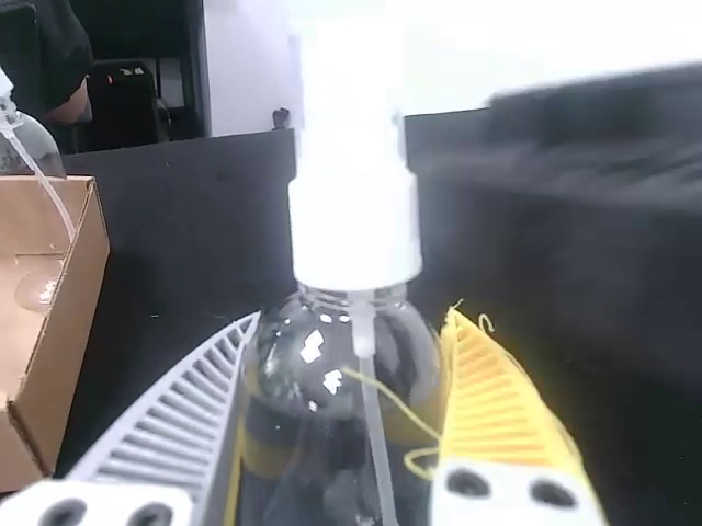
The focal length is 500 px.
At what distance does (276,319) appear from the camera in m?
0.116

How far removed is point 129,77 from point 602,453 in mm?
1364

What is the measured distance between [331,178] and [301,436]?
0.052 m

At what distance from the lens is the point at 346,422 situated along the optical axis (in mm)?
99

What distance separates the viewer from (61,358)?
0.233m

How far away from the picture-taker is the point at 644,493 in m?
0.224

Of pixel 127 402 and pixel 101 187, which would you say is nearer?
pixel 127 402

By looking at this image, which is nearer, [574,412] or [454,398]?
[454,398]

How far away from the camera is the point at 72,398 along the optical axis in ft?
0.799

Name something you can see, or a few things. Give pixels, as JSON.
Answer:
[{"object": "clear bottle", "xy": [330, 378]}]

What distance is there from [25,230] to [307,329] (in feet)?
0.935

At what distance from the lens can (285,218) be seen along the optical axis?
394mm

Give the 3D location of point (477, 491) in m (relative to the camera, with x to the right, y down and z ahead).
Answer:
(0.022, 0.038, 0.080)

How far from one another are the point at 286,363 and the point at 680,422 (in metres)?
0.249

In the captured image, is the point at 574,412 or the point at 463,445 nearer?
the point at 463,445

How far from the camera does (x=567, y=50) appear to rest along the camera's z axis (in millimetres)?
821

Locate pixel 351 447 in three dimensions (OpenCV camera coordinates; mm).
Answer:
(3, 38, 98)

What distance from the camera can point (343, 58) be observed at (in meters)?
0.087
